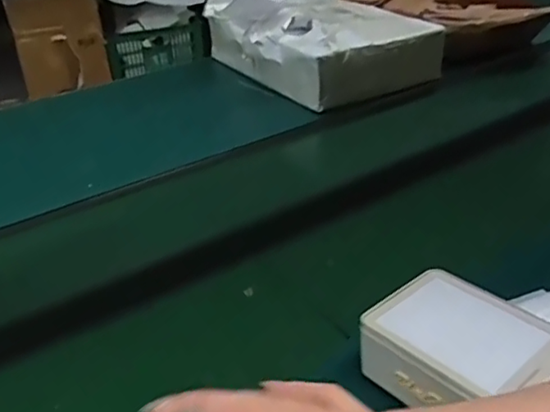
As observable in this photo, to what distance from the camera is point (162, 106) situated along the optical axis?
1259mm

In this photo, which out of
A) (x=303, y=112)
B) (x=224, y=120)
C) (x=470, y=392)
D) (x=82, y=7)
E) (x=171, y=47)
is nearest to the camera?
(x=470, y=392)

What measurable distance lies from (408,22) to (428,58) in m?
0.079

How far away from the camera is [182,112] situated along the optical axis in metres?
1.205

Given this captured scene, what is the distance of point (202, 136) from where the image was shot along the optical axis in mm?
1130

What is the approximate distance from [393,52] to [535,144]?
0.906 ft

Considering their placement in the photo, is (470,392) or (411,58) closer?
(470,392)

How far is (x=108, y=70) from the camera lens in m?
2.563

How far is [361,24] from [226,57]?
0.915ft

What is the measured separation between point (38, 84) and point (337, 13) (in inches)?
66.54

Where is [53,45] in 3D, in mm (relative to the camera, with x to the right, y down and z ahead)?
(-897, -651, 2428)

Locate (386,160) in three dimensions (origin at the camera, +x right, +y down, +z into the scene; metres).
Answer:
(0.202, -0.083, 1.091)

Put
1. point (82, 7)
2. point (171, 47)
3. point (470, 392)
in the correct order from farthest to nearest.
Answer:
point (171, 47), point (82, 7), point (470, 392)

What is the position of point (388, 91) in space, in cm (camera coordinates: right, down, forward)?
(19.7, -20.0, 105.1)

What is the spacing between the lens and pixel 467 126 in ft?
3.801

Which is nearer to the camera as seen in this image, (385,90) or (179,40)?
(385,90)

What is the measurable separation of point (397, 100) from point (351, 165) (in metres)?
0.142

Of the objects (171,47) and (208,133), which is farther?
(171,47)

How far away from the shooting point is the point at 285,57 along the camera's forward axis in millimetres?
1029

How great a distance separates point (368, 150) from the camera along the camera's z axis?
1.066 meters

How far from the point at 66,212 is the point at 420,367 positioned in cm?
64.8

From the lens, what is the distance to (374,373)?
492 mm

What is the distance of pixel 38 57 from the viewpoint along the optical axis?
2401mm
